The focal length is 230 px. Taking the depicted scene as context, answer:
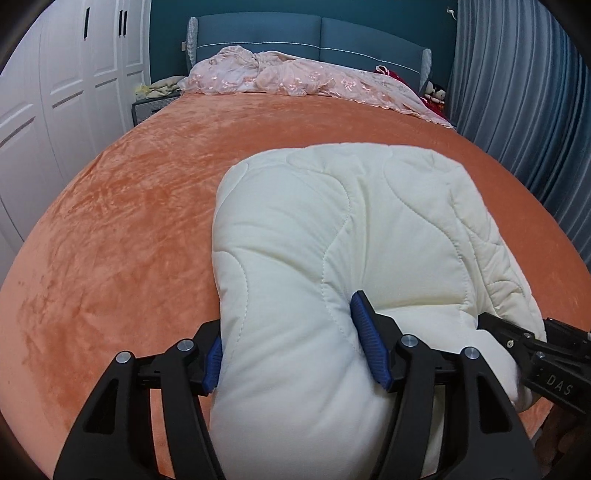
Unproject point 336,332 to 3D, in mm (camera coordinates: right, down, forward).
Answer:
(18, 41, 94)

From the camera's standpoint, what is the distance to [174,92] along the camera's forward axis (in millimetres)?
1193

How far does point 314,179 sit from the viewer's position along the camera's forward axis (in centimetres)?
16.1

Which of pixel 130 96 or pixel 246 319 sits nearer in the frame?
pixel 246 319

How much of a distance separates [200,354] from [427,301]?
0.439 feet

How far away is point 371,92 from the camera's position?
1.10m

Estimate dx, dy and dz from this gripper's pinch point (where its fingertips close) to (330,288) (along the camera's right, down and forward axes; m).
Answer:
(0.018, -0.010, -0.018)

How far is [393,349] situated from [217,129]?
0.62 metres

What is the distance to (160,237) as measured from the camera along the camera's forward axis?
24.5cm

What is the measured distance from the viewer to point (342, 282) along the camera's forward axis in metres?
0.12

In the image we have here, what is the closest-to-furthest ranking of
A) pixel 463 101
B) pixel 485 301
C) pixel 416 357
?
pixel 416 357 < pixel 485 301 < pixel 463 101

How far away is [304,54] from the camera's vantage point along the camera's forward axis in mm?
1210

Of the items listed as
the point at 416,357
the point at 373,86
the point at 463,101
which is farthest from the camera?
the point at 463,101

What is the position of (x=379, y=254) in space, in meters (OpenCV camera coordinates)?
(0.054, 0.009, 0.140)

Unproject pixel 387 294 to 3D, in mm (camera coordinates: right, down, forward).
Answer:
(58, 34, 132)

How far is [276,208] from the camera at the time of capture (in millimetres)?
136

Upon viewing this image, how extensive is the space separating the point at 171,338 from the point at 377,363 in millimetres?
167

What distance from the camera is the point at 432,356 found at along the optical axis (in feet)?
0.20

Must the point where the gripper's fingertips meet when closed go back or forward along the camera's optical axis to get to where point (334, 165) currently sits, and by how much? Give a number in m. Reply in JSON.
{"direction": "forward", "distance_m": 0.042}

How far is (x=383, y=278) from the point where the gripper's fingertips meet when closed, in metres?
0.06

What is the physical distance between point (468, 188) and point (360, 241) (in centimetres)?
13.5

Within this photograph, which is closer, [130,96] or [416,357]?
[416,357]

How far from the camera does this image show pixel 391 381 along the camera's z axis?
0.06m

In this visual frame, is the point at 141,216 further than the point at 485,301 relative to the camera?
Yes

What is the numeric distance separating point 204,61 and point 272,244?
156.2cm

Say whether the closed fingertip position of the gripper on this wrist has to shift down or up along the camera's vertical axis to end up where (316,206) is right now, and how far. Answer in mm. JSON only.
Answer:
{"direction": "up", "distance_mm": 56}

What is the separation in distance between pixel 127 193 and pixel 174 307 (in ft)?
0.81
